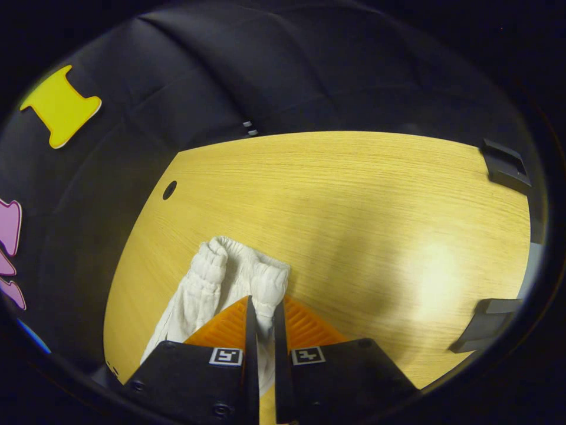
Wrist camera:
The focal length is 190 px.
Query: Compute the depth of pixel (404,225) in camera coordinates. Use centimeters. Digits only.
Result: 14.6
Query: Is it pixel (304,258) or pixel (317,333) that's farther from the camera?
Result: pixel (304,258)
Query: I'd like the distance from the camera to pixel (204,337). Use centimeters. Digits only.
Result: 7.1
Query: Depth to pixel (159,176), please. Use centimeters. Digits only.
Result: 45.7
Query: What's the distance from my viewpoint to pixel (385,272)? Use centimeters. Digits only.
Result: 13.6
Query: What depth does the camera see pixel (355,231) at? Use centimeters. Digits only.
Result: 16.7
